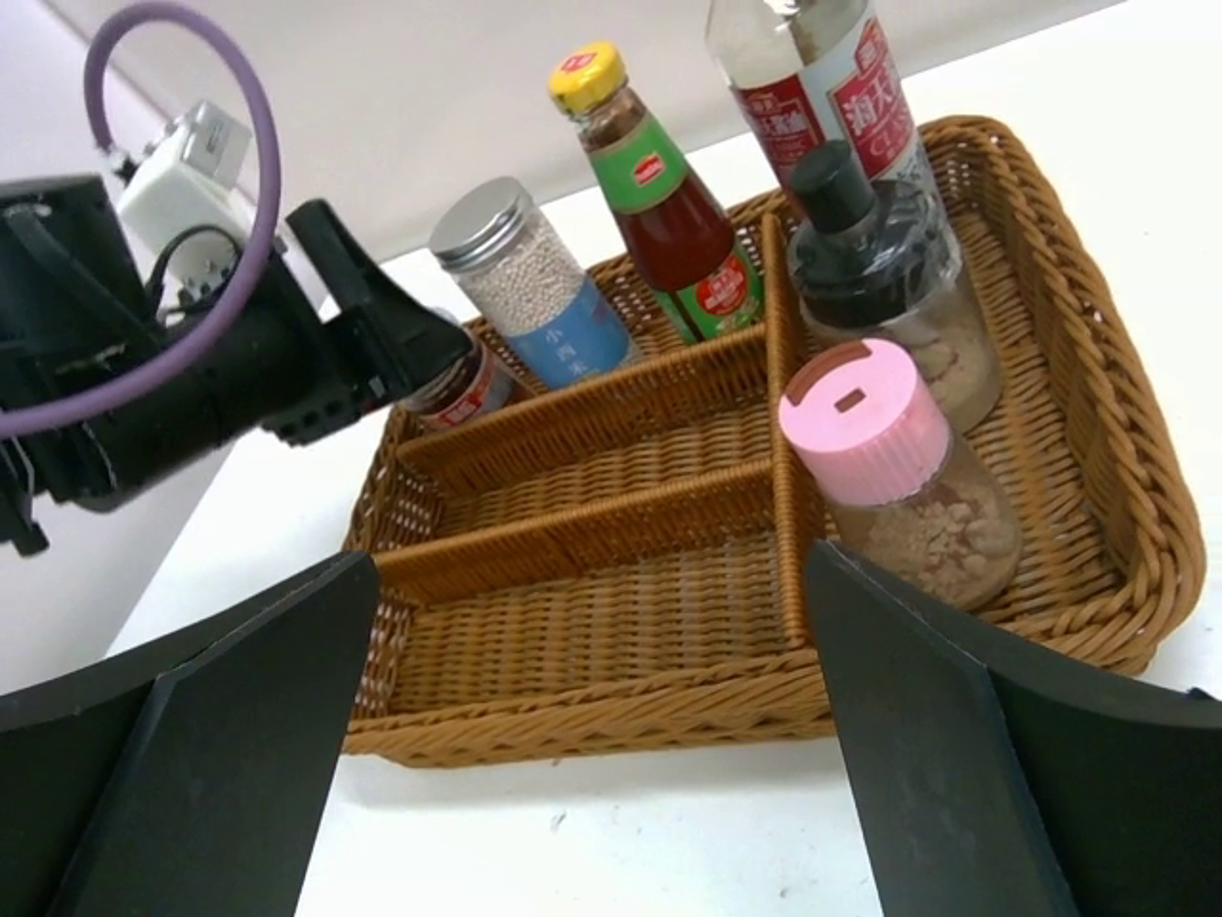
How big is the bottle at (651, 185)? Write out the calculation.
True size: about 14.6 cm
Edges: (580, 49), (728, 331)
Size in pixels = sqrt((728 - 580)^2 + (331 - 49)^2) = 318 px
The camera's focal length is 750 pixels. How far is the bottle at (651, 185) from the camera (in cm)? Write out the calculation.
Distance = focal length * true size / size in pixels = 750 * 14.6 / 318 = 34.4 cm
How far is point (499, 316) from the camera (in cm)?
39.4
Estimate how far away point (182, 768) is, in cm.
8.3
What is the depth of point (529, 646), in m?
0.396
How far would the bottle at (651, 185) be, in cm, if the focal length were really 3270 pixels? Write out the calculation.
Distance = focal length * true size / size in pixels = 3270 * 14.6 / 318 = 150.1 cm
